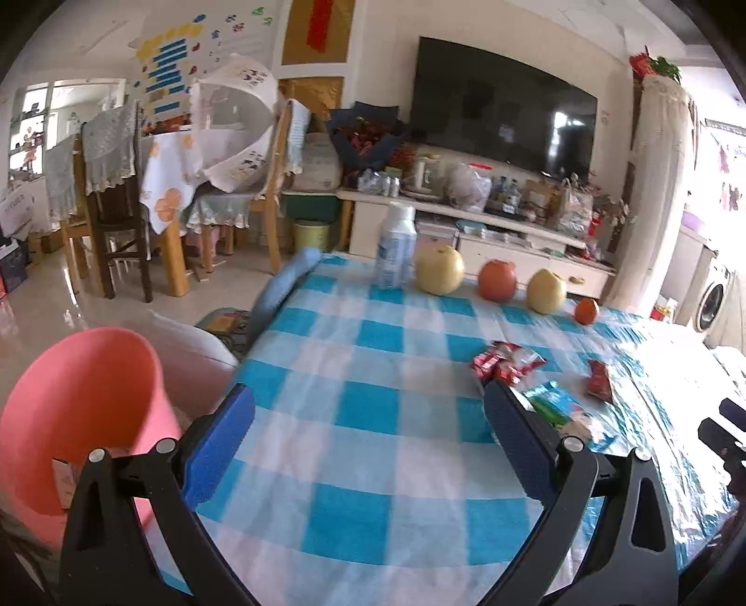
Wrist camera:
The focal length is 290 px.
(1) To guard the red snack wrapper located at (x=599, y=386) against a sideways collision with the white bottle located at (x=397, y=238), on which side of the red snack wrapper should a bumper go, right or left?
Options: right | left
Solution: left
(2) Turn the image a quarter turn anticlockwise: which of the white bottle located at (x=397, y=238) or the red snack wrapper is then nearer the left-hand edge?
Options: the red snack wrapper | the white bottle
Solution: the white bottle
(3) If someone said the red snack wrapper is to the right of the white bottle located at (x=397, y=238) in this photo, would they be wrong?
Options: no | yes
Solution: no
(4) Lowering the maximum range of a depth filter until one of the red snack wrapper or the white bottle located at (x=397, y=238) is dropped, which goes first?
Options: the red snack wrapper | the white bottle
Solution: the white bottle
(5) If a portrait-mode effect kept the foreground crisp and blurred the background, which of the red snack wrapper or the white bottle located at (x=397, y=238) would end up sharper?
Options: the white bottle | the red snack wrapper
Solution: the red snack wrapper
